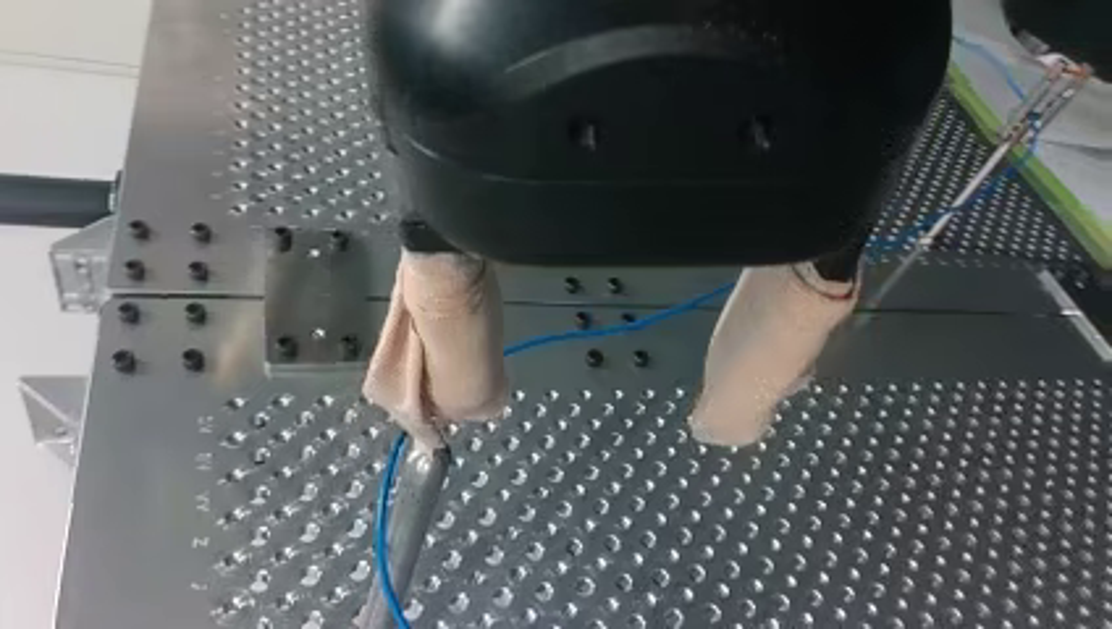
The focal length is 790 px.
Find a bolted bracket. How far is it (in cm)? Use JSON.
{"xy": [313, 307], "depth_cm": 42.5}
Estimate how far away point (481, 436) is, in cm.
40.8
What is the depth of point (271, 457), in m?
0.368
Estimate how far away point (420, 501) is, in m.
0.217
